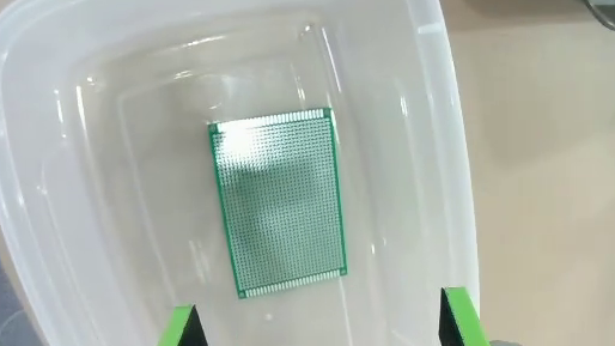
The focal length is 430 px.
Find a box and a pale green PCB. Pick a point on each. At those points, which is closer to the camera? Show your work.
Box: pixel (439, 47), depth: about 19.4 cm
Pale green PCB: pixel (278, 201), depth: about 29.1 cm
Compare the depths: 19.4 < 29.1
Closer to the camera: box
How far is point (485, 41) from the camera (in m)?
0.315
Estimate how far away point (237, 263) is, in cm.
29.1
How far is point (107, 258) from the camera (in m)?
0.266
